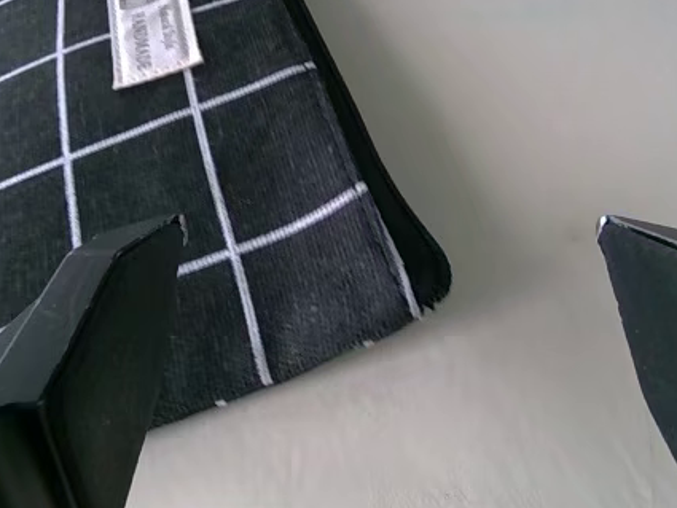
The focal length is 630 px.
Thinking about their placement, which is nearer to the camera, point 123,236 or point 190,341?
point 123,236

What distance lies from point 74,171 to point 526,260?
0.116 metres

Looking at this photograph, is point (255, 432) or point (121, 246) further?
point (255, 432)

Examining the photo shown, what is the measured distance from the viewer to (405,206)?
145 millimetres

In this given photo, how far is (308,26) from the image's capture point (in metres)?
0.175

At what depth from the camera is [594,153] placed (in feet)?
0.503

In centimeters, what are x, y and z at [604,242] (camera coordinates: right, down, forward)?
(4.5, -0.2, 10.5)

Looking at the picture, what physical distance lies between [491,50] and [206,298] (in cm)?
10.6

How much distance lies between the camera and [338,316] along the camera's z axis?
13.6 cm

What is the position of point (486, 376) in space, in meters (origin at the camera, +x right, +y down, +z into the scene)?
(0.031, 0.026, 0.134)

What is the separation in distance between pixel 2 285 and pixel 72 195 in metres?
0.027

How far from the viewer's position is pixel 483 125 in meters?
0.163

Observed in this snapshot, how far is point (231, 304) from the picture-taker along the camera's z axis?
5.54 inches

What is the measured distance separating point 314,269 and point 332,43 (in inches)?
3.42

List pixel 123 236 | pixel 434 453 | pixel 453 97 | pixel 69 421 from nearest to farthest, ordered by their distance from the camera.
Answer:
pixel 69 421 < pixel 123 236 < pixel 434 453 < pixel 453 97

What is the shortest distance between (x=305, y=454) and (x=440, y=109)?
9.5cm

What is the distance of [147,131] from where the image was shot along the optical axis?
0.165 m

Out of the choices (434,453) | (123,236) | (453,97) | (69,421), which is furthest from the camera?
(453,97)

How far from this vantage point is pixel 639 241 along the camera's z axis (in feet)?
0.304

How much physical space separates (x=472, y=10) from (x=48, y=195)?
5.19 inches

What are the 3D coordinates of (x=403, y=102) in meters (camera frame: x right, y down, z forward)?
(0.018, -0.042, 0.174)

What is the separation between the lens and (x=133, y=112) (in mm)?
170

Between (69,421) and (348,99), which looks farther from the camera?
(348,99)
